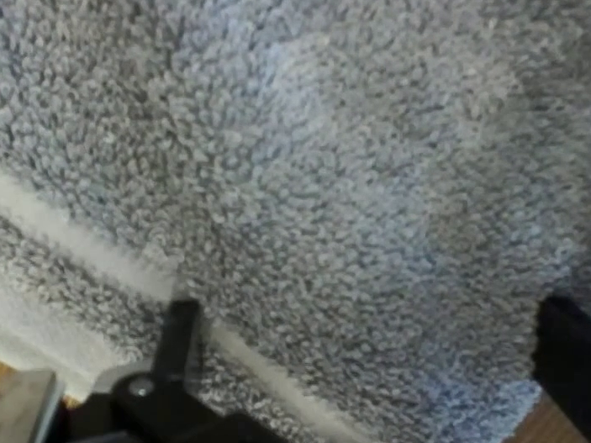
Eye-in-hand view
- How far is pixel (x=561, y=398) located from pixel (x=350, y=263) (cm)?
- I get 5.9 centimetres.
- I'm wondering how far pixel (x=423, y=74) is from pixel (x=38, y=325). Use cm.
- I get 11.6 centimetres.
- Relative to the camera, is pixel (x=422, y=123) farther off than pixel (x=35, y=415)? Yes or no?
- Yes.
- the depth at pixel (x=38, y=325) (cm)?
- It's roughly 15.8 centimetres from the lens.
